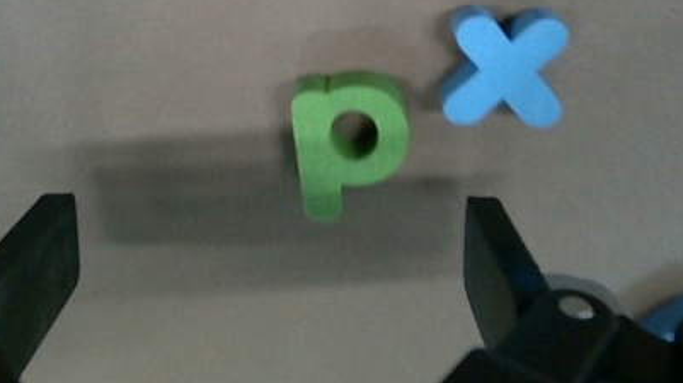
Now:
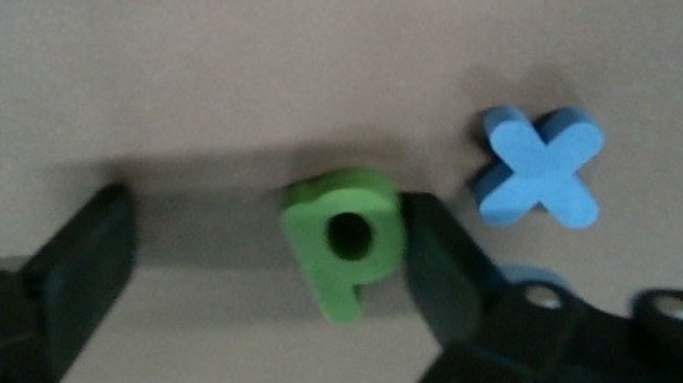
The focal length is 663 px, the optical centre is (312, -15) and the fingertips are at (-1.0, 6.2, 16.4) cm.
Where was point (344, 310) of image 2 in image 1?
[326, 207]
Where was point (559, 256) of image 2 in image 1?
[520, 156]
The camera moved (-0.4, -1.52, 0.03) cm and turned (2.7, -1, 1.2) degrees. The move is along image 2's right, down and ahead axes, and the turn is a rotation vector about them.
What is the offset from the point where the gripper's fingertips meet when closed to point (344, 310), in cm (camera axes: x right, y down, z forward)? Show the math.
Same point in image 1: (326, 207)
Lens distortion: small
Without the rotation = (326, 207) rotated by (-2.7, 1, -1.2) degrees = (343, 242)
Shift in y = 242 - 310 = -68 px
Pixels from centre = 242 - (-15) = 257 px
Depth = (focal length * move down - pixels from centre * move ahead) / shift = (663 * (-1.52) - 257 * 0.03) / (-68) = (-1007.76 - 7.71) / (-68) = -1015.47 / (-68) = 14.9 cm
Right of the camera = (x - centre x) * depth / focal length = (344 - 312) * 14.9 / 663 = 0.7 cm
Down from the camera = (y - centre y) * depth / focal length = (310 - (-15)) * 14.9 / 663 = 7.3 cm
From the fingertips = (right, down, depth) - fingertips = (0.7, 7.3, 14.9) - (-1.0, 6.2, 16.4) = (1.7, 1.1, -1.5) cm
Between the fingers? maybe
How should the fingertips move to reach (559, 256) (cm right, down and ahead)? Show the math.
Same point in image 1: (520, 156)
Lens distortion: small
Without the rotation = (520, 156) rotated by (-2.7, 1, -1.2) degrees = (540, 186)
Shift in y = 186 - 256 = -70 px
Pixels from centre = 186 - (-15) = 201 px
Depth = (focal length * move down - pixels from centre * move ahead) / shift = (663 * (-1.52) - 201 * 0.03) / (-70) = (-1007.76 - 6.03) / (-70) = -1013.79 / (-70) = 14.5 cm
Right of the camera = (x - centre x) * depth / focal length = (559 - 312) * 14.5 / 663 = 5.4 cm
Down from the camera = (y - centre y) * depth / focal length = (256 - (-15)) * 14.5 / 663 = 5.9 cm
From the fingertips = (right, down, depth) - fingertips = (5.4, 5.9, 14.5) - (-1.0, 6.2, 16.4) = (6.4, -0.3, -1.9) cm
Between the fingers? no
